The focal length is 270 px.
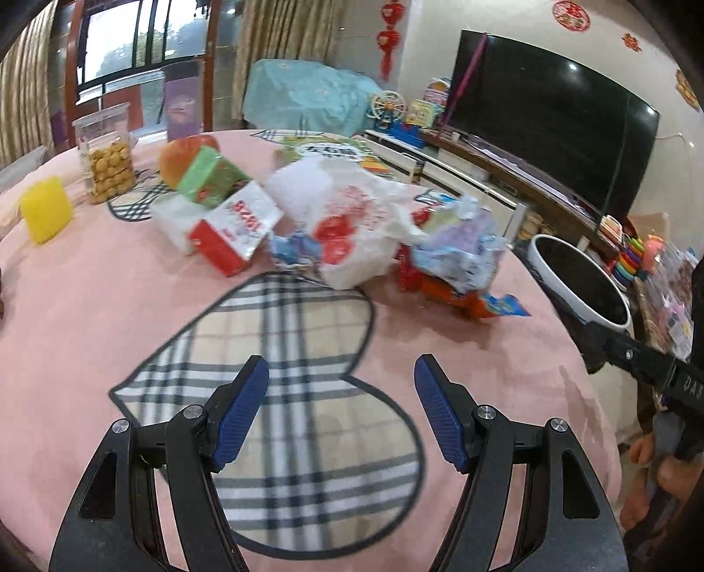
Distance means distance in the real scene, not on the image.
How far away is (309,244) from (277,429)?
0.446 ft

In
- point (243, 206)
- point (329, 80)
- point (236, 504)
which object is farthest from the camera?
point (329, 80)

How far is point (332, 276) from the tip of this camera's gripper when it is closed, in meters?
0.063

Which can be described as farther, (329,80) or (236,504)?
(329,80)

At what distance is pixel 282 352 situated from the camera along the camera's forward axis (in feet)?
0.553

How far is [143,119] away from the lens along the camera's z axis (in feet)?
7.485

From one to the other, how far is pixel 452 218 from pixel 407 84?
81.52 inches

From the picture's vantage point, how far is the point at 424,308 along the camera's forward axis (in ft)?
0.701

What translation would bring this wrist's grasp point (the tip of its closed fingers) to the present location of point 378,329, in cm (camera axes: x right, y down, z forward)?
(2.8, -0.6, 6.0)

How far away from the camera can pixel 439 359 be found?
0.177 m

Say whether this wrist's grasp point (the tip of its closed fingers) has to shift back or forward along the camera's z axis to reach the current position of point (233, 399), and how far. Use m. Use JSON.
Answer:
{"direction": "back", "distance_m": 0.049}

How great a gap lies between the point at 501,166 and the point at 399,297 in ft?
4.266

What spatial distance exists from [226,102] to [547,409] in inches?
110.67

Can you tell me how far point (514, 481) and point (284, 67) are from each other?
2506 millimetres

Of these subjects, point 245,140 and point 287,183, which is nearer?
point 287,183

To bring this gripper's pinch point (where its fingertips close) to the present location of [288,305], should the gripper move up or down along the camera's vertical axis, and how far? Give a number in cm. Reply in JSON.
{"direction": "up", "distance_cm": 2.3}

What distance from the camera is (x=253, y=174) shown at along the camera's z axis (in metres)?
0.373

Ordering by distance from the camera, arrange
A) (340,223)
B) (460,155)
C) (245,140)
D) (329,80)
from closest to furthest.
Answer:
1. (340,223)
2. (245,140)
3. (460,155)
4. (329,80)

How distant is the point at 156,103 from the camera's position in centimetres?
227.1

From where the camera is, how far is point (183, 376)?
0.464 feet

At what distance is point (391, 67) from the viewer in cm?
151.2

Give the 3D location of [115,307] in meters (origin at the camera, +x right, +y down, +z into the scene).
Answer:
(-0.179, 0.015, 0.163)

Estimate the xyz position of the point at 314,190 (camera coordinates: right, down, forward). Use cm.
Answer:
(-2.3, -9.5, 24.9)

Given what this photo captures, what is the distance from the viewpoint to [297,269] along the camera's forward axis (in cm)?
20.8

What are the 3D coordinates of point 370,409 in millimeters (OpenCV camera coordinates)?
(19, 70, 147)

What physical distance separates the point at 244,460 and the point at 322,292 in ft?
0.436

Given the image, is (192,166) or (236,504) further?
(192,166)
